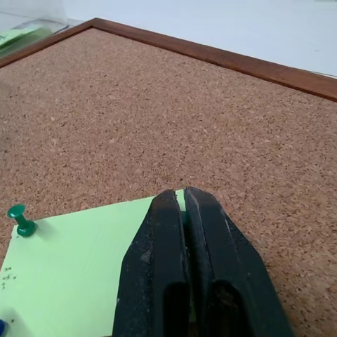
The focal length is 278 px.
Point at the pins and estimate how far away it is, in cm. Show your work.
Pixel: (20, 219)
Endpoints: (12, 206), (31, 235)
Span in pixels = sqrt((31 - 12)^2 + (235 - 206)^2) = 35 px
Actual span ≈ 1.5 cm
Depth = focal length * actual span / span in pixels = 278 * 1.5 / 35 = 11.9 cm
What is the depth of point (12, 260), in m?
0.109
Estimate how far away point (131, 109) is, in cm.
16.9
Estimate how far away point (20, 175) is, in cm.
14.4
